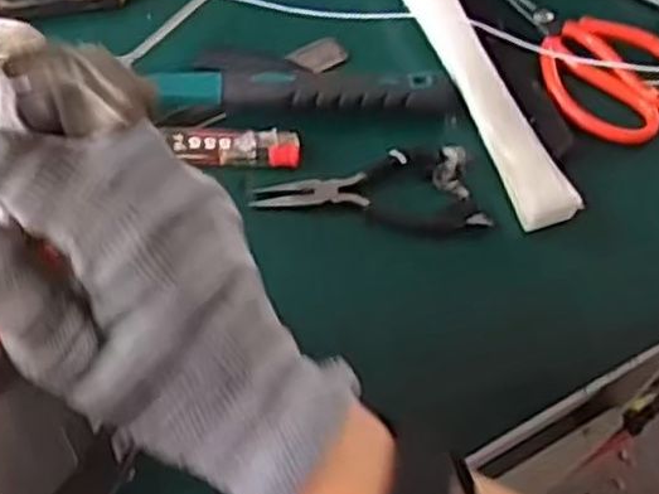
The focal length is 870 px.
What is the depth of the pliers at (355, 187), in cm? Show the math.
Edge pixels: (249, 202), (472, 194)
Physical size across the line of sight: about 12.8 cm
Size in pixels = sqrt((472 - 249)^2 + (202 - 194)^2) = 223 px
Distance = focal length * physical size / size in pixels = 870 * 12.8 / 223 = 49.9 cm
